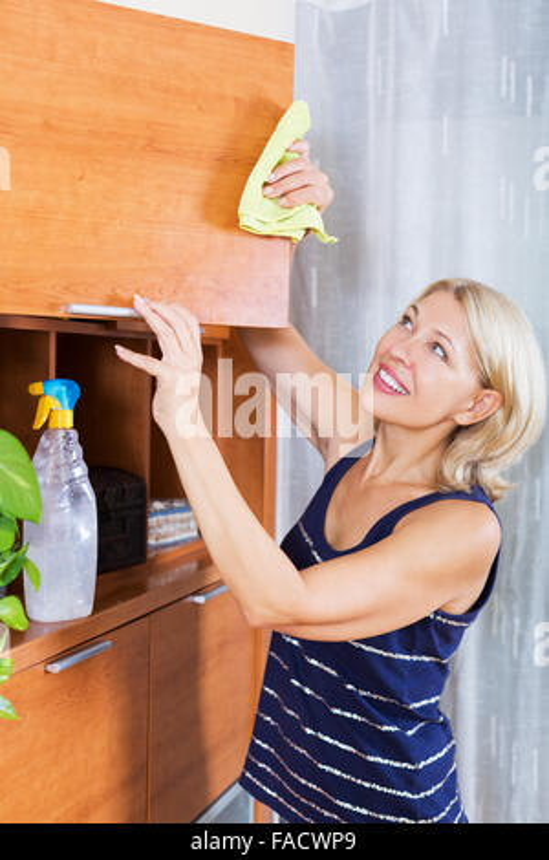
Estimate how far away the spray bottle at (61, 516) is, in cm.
119.4
